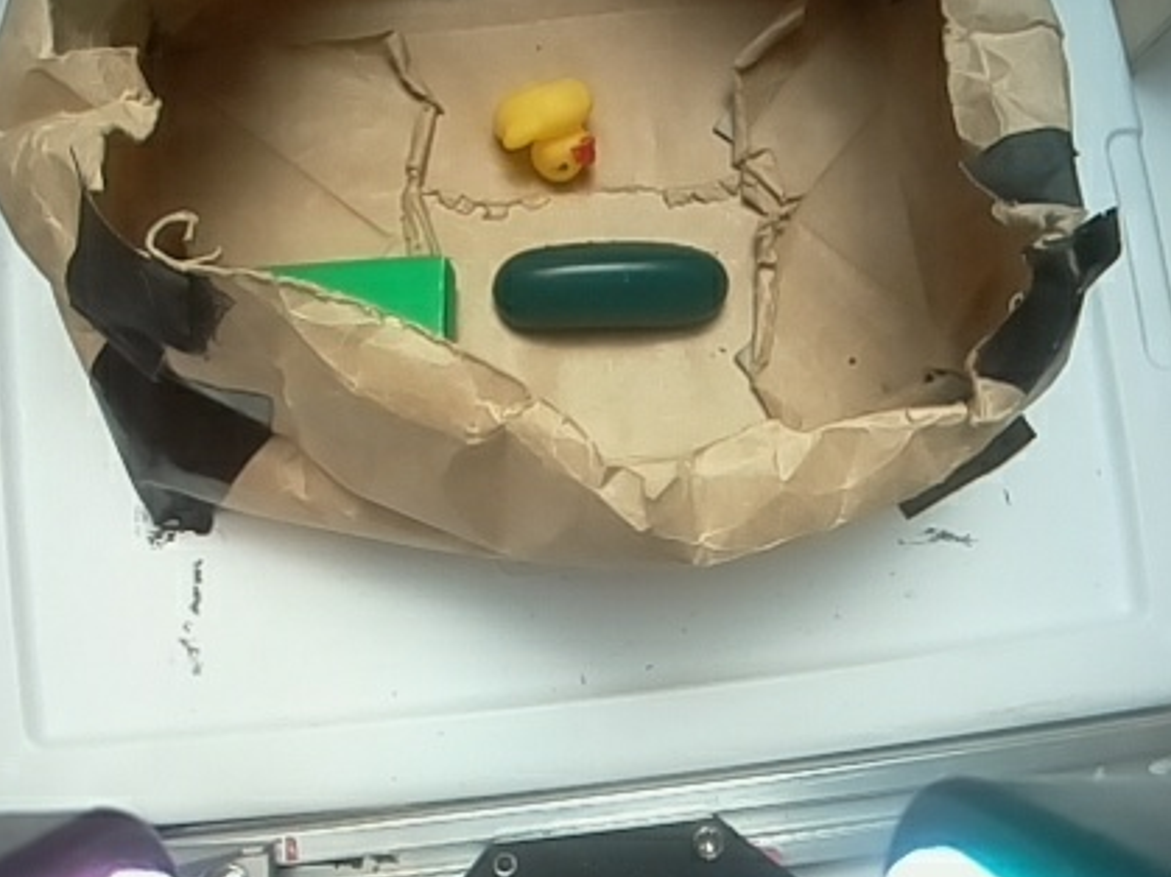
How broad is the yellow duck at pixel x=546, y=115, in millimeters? 29 millimeters.
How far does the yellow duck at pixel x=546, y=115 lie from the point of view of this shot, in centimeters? 28.7 centimeters.
